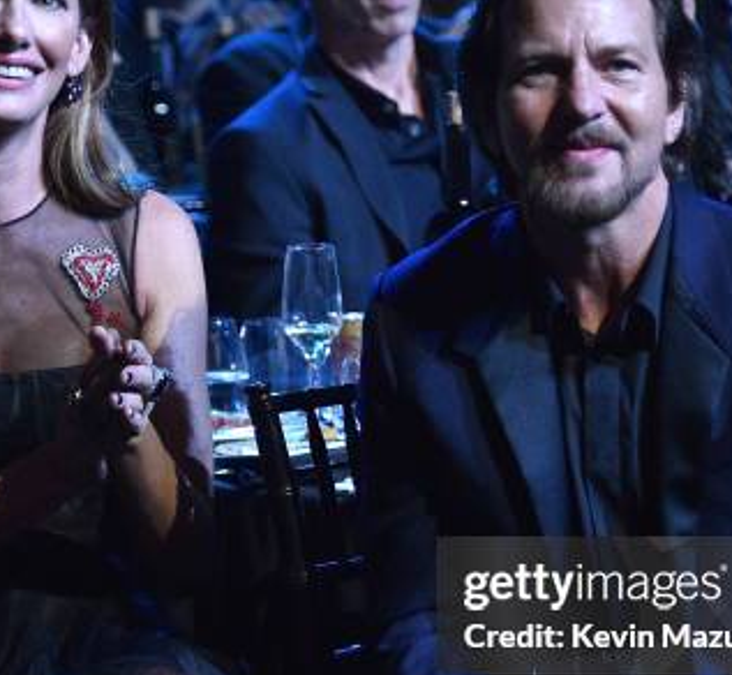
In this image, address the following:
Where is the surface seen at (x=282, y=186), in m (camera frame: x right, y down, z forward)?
(-0.18, -0.33, 4.92)

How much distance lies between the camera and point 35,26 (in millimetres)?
3369

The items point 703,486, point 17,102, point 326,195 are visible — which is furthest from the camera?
point 326,195

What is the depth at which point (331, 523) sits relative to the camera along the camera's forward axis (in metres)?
3.24

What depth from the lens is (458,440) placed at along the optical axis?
291cm

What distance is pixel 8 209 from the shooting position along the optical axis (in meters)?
3.44

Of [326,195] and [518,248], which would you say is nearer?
[518,248]

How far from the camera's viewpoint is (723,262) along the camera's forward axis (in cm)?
293

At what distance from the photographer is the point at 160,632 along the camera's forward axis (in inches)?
126

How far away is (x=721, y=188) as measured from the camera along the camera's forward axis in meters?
4.61

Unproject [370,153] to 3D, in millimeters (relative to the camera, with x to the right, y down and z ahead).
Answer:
(10, -410, 5036)

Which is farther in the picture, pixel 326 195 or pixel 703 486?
pixel 326 195

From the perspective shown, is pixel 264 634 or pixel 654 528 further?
pixel 264 634

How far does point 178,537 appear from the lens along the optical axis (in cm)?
322

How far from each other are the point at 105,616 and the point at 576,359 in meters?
0.79

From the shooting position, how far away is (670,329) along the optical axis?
288 cm

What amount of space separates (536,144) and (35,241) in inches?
34.3

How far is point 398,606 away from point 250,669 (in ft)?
3.13

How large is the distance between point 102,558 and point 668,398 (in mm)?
905

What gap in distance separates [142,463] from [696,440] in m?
0.80

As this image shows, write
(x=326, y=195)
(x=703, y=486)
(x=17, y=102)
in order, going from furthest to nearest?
(x=326, y=195), (x=17, y=102), (x=703, y=486)

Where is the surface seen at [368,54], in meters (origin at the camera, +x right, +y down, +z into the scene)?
(0.01, -0.66, 5.26)

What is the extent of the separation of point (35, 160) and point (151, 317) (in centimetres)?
31
